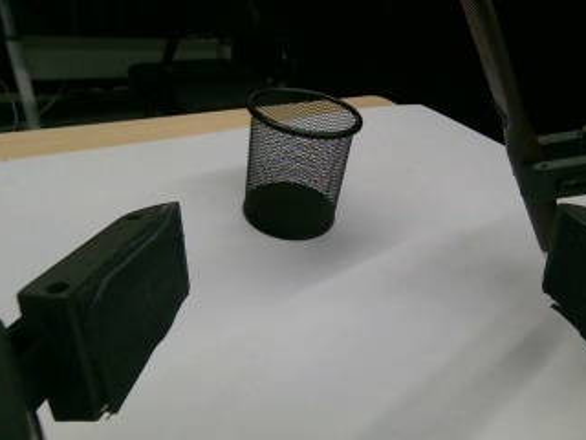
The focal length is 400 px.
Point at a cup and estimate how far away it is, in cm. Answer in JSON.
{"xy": [299, 184], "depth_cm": 30.4}
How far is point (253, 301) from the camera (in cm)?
27.2
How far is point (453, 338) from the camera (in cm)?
28.2
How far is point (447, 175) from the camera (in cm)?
49.5
